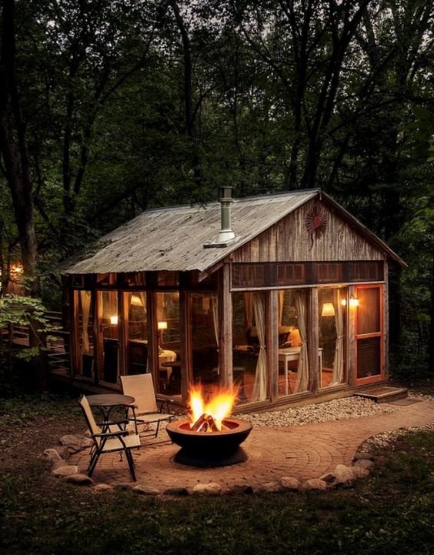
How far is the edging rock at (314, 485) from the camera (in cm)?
676.8
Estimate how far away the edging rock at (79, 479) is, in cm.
697.7
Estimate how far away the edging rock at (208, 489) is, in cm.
663.3
